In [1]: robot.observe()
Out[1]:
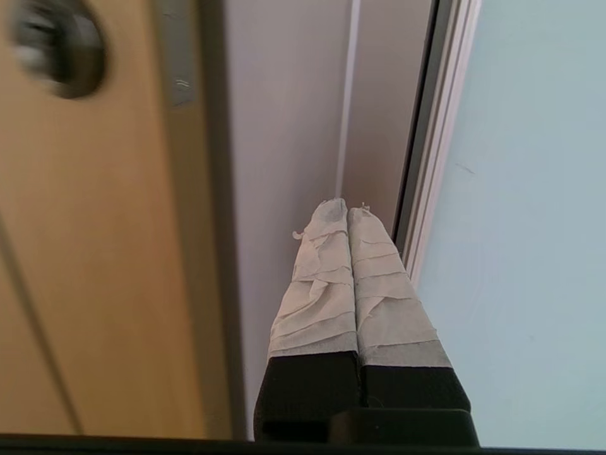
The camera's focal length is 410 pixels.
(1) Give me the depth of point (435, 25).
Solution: Estimated at 256 mm.
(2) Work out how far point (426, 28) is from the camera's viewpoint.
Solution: The camera is 258 mm from point (426, 28).
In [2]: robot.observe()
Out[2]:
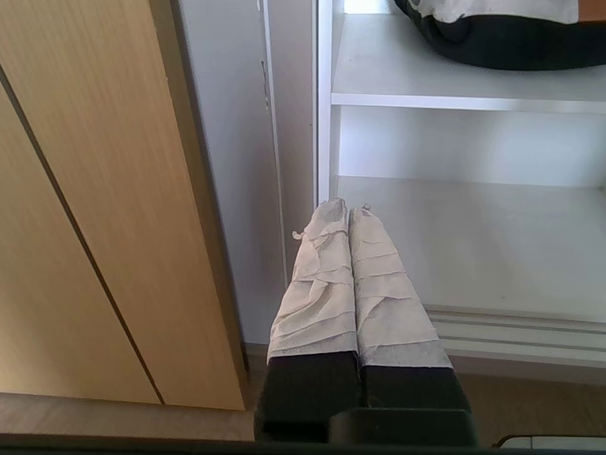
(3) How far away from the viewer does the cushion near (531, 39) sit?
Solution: I'd estimate 583 mm.
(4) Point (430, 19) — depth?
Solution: The camera is 586 mm from point (430, 19).
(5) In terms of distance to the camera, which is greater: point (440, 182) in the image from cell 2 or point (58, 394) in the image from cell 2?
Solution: I'd go with point (440, 182) in the image from cell 2.
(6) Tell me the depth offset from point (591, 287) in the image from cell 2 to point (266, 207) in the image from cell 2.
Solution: Close to -283 mm.
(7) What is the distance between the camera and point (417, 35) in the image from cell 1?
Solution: Approximately 261 mm.
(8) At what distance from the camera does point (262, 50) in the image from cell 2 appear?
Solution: Approximately 449 mm.
